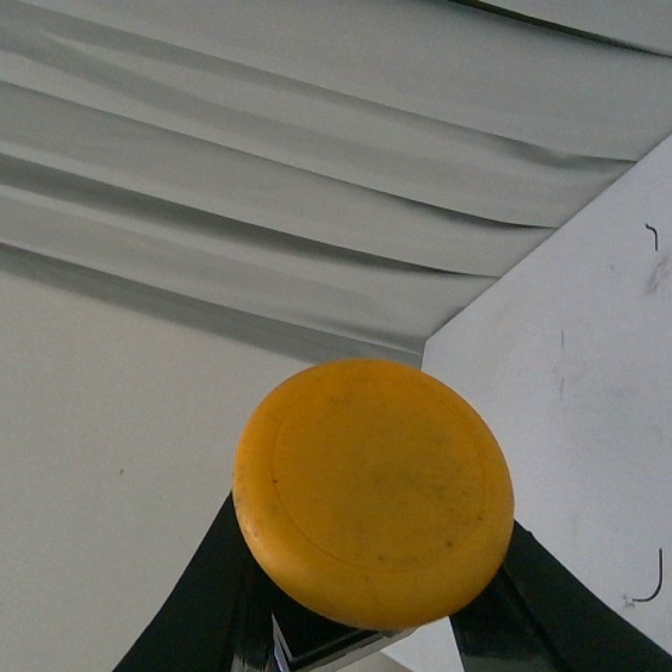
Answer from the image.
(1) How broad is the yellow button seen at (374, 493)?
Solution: 36 millimeters
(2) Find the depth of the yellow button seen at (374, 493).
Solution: 70 millimeters
